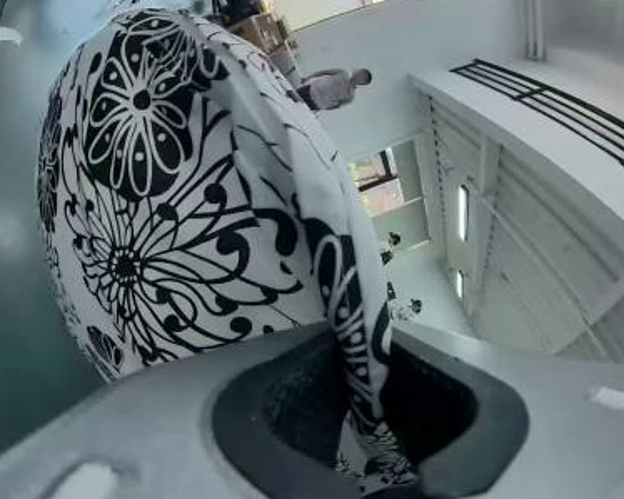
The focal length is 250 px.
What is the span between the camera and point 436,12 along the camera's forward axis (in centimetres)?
236.1

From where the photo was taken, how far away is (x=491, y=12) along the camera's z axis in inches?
86.88

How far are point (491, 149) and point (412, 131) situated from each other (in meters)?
2.020

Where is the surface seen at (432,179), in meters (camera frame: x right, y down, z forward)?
(2.517, -1.418, 4.720)

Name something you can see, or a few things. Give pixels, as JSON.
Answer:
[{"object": "cushion", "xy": [152, 194]}]

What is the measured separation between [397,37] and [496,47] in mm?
1834

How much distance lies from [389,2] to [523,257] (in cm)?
399.0

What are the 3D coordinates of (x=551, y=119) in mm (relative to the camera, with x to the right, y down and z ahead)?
(2258, -1151, 1527)

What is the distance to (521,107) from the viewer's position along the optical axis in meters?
1.693

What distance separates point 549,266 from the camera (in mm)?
2056

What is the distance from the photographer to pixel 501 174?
7.682 feet

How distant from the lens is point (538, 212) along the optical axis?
1963mm

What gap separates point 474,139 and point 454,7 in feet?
7.153

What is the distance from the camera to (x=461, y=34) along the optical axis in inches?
100.42

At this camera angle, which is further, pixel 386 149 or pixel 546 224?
pixel 386 149

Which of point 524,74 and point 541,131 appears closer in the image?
point 541,131

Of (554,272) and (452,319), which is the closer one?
(554,272)

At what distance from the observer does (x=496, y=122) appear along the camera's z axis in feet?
5.619
